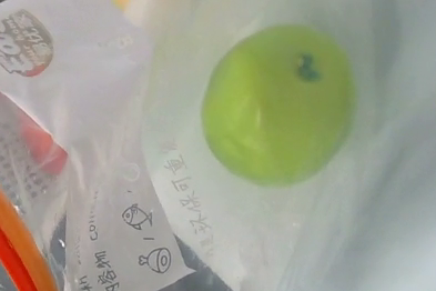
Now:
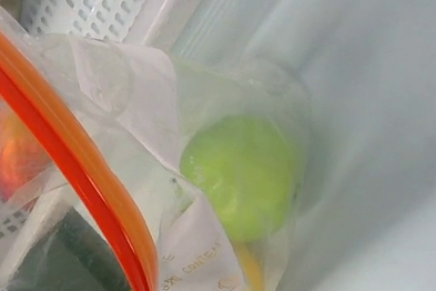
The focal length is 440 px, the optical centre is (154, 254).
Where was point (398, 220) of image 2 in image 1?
out of view
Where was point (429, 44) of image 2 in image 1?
out of view
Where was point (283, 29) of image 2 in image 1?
out of view
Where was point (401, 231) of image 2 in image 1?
out of view
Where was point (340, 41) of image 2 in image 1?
out of view
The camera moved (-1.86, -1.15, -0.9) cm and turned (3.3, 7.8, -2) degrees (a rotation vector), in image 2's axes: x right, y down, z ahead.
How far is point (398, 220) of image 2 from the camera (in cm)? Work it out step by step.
In image 1: out of view, so can't triangulate
Depth ≈ 27.8 cm
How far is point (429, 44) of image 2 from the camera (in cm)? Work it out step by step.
In image 1: out of view, so can't triangulate
Depth ≈ 24.2 cm
